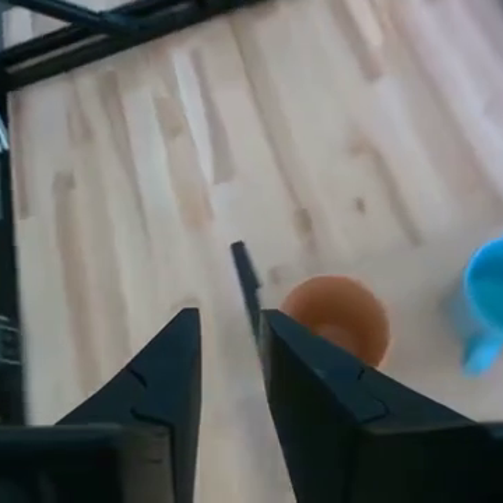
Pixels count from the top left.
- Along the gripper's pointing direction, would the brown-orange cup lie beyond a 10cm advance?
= yes
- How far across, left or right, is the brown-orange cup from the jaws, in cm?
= right: 9.9
